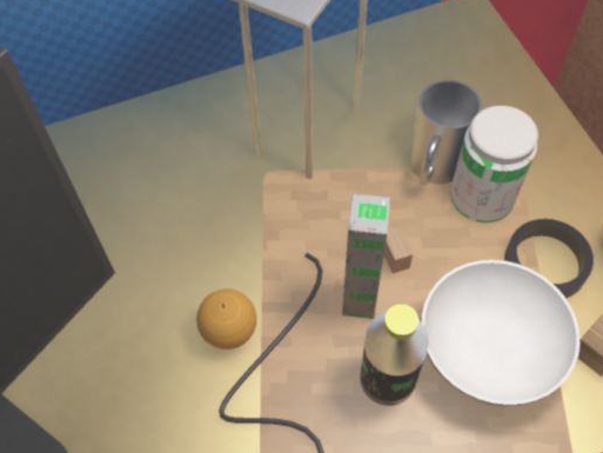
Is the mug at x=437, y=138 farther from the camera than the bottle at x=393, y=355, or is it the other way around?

The mug.

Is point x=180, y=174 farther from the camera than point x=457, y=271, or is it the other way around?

Point x=180, y=174 is farther.

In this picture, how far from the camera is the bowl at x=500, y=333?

Estimated at 34.3 in.

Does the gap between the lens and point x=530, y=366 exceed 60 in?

No.

